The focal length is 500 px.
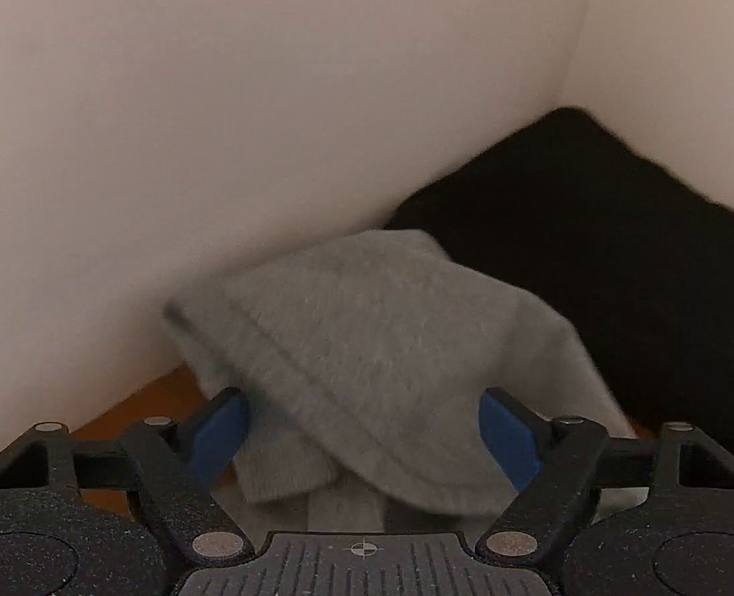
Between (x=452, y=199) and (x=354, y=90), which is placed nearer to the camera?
(x=354, y=90)

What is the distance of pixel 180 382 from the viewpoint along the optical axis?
19.9 centimetres

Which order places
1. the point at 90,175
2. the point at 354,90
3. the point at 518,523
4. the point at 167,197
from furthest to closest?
the point at 354,90 → the point at 167,197 → the point at 90,175 → the point at 518,523

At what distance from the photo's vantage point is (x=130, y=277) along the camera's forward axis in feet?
0.572

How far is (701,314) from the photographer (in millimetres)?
259

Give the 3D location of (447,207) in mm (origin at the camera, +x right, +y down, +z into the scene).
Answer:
(49, -55, 296)

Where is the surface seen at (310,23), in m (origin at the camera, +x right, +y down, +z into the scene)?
(-0.023, -0.110, 0.178)

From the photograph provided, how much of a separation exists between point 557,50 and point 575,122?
0.241 ft

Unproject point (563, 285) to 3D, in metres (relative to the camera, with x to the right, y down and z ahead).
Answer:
(0.110, -0.006, 0.263)

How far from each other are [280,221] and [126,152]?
0.092 meters

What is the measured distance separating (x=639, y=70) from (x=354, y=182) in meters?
0.331

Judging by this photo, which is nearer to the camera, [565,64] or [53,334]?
[53,334]

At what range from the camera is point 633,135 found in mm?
422

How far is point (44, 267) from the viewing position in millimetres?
141

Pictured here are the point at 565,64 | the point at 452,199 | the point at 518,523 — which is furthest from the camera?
the point at 565,64

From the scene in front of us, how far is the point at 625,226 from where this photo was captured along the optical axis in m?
0.315

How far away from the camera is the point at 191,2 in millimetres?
134

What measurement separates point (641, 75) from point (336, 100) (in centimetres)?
34.5

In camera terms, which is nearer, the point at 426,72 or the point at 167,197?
the point at 167,197

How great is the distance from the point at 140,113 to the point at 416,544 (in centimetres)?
14.8

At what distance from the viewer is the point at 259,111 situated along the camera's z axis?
0.185 metres

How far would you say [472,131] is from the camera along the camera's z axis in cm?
33.7

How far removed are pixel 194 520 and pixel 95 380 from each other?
0.464ft
